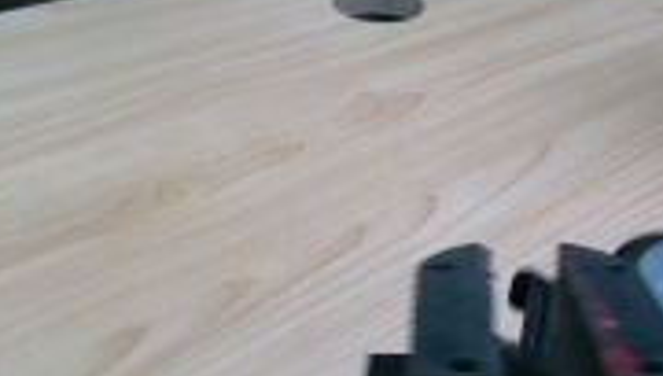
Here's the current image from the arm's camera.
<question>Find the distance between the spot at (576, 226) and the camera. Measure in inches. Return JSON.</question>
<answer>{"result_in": 11.5}</answer>
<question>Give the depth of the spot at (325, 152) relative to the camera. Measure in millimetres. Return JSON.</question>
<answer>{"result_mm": 330}</answer>
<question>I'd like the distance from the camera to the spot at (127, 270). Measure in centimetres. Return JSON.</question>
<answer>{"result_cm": 27.4}</answer>
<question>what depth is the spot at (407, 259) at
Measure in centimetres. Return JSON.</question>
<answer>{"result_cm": 27.8}</answer>
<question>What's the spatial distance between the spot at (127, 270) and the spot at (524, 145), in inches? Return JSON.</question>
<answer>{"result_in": 6.6}</answer>
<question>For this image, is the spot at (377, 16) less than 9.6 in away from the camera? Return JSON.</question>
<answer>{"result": false}</answer>
